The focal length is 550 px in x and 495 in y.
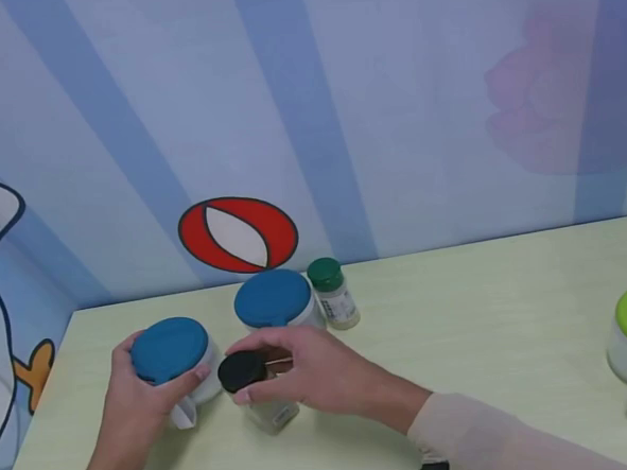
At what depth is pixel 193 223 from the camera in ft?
2.124

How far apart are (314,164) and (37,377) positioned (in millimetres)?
436

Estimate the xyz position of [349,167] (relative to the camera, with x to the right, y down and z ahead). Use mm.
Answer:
(38, -79, 591)

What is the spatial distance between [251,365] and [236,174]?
0.223 meters

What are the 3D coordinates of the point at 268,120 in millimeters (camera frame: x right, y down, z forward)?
(-44, -121, 539)

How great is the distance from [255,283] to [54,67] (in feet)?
0.963

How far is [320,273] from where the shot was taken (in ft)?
1.860

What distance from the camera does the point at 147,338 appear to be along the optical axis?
576mm

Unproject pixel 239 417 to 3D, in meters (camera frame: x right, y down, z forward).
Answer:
(-0.079, 0.212, 0.564)

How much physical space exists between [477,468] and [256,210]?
1.240 ft

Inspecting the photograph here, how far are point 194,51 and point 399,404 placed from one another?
0.367m

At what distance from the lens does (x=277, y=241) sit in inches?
26.28

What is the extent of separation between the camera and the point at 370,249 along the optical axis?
68.3 centimetres

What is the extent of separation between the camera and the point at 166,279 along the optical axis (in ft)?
2.390

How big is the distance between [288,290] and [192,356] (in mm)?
123

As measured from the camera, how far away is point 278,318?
552mm

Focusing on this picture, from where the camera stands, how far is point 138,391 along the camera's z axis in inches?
20.18

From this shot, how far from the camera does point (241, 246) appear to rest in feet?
2.217
